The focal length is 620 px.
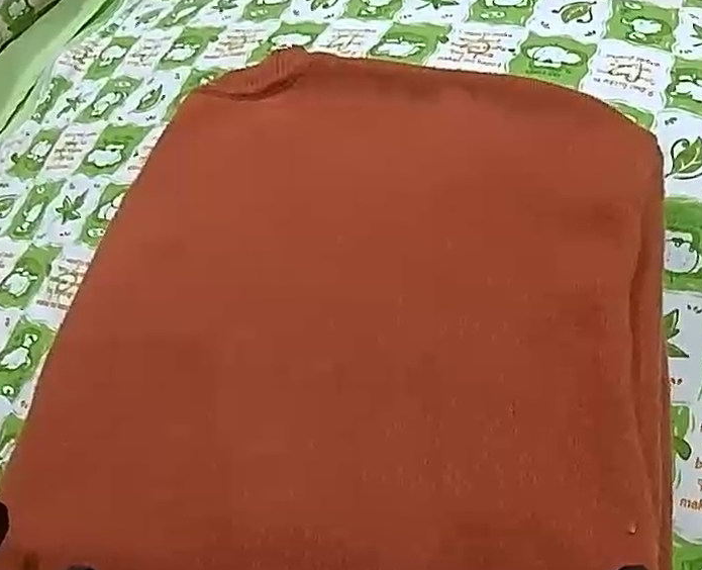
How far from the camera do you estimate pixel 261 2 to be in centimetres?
40.2

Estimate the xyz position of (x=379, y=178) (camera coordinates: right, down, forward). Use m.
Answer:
(0.011, -0.042, 0.241)

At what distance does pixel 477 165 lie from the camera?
0.23 meters

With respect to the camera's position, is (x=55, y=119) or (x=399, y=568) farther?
(x=55, y=119)

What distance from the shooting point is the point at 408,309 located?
19.7 centimetres

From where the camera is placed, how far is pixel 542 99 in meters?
0.24

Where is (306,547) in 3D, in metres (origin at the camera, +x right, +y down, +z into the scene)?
(-0.012, 0.070, 0.156)

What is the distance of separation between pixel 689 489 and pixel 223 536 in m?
0.15

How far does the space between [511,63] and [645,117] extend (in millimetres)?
74

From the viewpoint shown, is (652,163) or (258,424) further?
(652,163)

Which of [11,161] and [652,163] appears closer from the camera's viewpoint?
[652,163]

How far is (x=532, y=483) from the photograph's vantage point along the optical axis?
0.493 feet

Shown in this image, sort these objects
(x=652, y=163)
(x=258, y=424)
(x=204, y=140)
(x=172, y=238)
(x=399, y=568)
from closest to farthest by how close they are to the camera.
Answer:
1. (x=399, y=568)
2. (x=258, y=424)
3. (x=652, y=163)
4. (x=172, y=238)
5. (x=204, y=140)

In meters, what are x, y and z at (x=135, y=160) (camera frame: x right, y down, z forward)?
(-0.127, -0.078, 0.354)

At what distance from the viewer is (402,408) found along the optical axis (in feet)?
0.57

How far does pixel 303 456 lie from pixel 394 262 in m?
0.07

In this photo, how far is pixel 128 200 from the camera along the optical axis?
0.896 feet

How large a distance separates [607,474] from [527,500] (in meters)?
0.02

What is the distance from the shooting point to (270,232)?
23.5cm

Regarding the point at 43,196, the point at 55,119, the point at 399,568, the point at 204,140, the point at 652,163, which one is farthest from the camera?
the point at 55,119

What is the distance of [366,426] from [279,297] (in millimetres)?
60

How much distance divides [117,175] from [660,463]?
319mm

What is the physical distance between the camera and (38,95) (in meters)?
0.45
